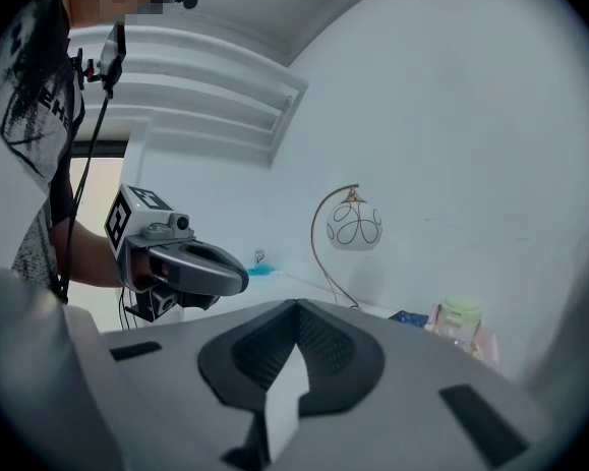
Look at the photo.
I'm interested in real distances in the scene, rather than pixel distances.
[request] Please estimate how far the spot at (x=434, y=240) lies from the spot at (x=397, y=270).
[reply] 15.3 cm.
[request] depth from camera for the spot at (x=370, y=293)
[reply] 52.4 cm.
[request] Find the distance between the spot at (x=396, y=218) and the camera.
[reply] 45.1 cm.
[request] Tell me the distance between the camera and the spot at (x=247, y=180).
[reply] 103.4 cm.
[request] Need depth of the spot at (x=434, y=240) from the camera.
[reply] 35.5 cm.
[request] Now determine: the spot at (x=385, y=152) or the spot at (x=350, y=161), which is farther from the camera?
[reply] The spot at (x=350, y=161).
